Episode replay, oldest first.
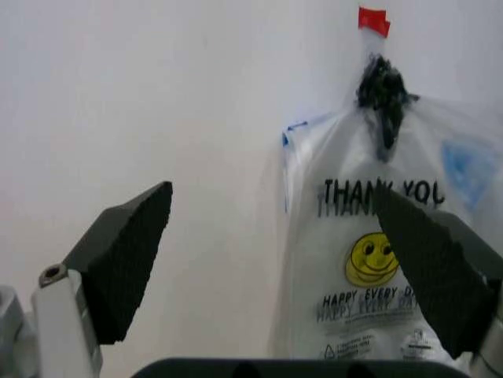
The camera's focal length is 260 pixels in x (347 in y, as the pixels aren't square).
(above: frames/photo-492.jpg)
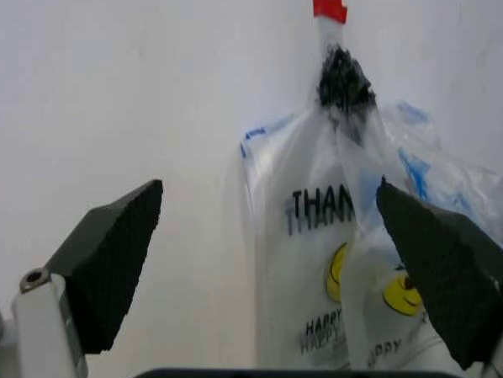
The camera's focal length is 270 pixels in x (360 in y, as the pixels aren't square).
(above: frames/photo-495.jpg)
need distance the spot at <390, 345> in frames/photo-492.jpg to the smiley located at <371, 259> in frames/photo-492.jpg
A string stretched from the spot at <390, 345> in frames/photo-492.jpg to the smiley located at <371, 259> in frames/photo-492.jpg would measure 13 cm.
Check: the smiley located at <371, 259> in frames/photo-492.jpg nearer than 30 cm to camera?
No
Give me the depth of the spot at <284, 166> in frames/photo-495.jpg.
The spot at <284, 166> in frames/photo-495.jpg appears at a camera distance of 37 cm.
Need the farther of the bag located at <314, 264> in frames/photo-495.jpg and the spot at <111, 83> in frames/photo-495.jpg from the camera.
For the bag located at <314, 264> in frames/photo-495.jpg versus the spot at <111, 83> in frames/photo-495.jpg, the deeper object is the bag located at <314, 264> in frames/photo-495.jpg.
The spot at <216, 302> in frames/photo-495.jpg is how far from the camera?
Measured from the camera, the spot at <216, 302> in frames/photo-495.jpg is 41 cm away.
